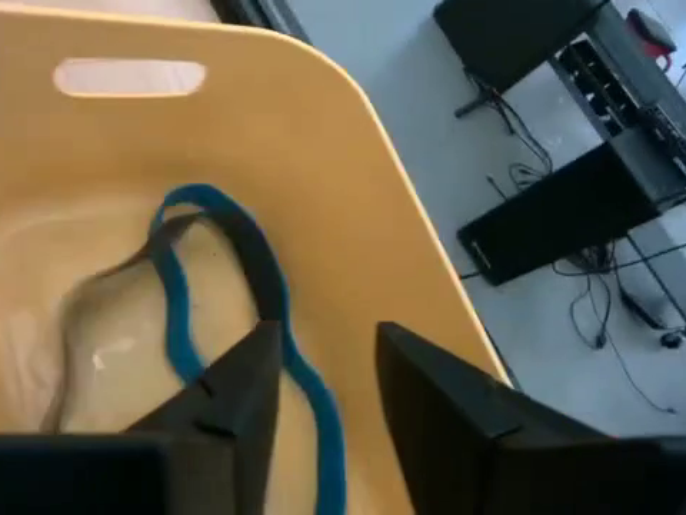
**Question:** How does the arm need to move the fingertips, in the gripper frame, to reach the bin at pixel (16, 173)? Use inches.
**Answer:** left: 3.7; up: 1.2; forward: 2.0

